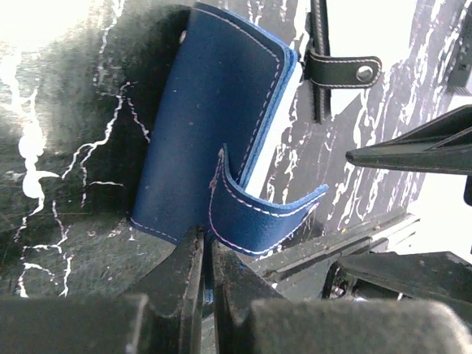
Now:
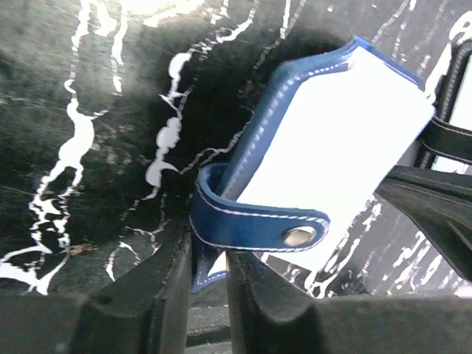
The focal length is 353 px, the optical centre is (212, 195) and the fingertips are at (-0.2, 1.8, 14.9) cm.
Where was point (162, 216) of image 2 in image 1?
[61, 225]
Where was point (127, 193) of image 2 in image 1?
[9, 213]
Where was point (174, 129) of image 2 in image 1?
[35, 136]
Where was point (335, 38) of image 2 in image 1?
[177, 4]
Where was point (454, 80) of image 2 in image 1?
[319, 14]
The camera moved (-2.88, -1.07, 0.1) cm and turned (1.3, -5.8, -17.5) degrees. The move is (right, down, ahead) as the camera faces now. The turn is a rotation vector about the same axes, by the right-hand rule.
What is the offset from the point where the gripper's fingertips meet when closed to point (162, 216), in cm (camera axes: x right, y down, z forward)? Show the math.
In image 1: (61, 225)
Lens distortion: small
Without the rotation = (61, 225) rotated by (-1.3, 5.8, 17.5) degrees = (98, 192)
Disparity in x = 98 - 162 = -64 px
Pixels from centre = 98 - 212 = -114 px
Depth = (focal length × move right - pixels from centre × move ahead) / disparity = (353 × (-2.88) - (-114) × 0.1) / (-64) = (-1016.64 - (-11.4)) / (-64) = -1005.24 / (-64) = 15.7 cm
Right of the camera = (x - centre x) × depth / focal length = (162 - 212) × 15.7 / 353 = -2.2 cm
Down from the camera = (y - centre y) × depth / focal length = (216 - 195) × 15.7 / 353 = 0.9 cm
Offset = (right, down, depth) - fingertips = (-2.2, 0.9, 15.7) - (-0.2, 1.8, 14.9) = (-2.0, -0.9, 0.8) cm
If I closed now, would that point be between the fingertips? maybe
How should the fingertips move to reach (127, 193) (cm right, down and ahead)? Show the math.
In image 1: (9, 213)
Lens distortion: small
Without the rotation = (9, 213) rotated by (-1.3, 5.8, 17.5) degrees = (56, 166)
Disparity in x = 56 - 127 = -71 px
Pixels from centre = 56 - 212 = -156 px
Depth = (focal length × move right - pixels from centre × move ahead) / disparity = (353 × (-2.88) - (-156) × 0.1) / (-71) = (-1016.64 - (-15.6)) / (-71) = -1001.04 / (-71) = 14.1 cm
Right of the camera = (x - centre x) × depth / focal length = (127 - 212) × 14.1 / 353 = -3.4 cm
Down from the camera = (y - centre y) × depth / focal length = (193 - 195) × 14.1 / 353 = -0.1 cm
Offset = (right, down, depth) - fingertips = (-3.4, -0.1, 14.1) - (-0.2, 1.8, 14.9) = (-3.2, -1.9, -0.8) cm
If I closed now, would that point be between the fingertips? no
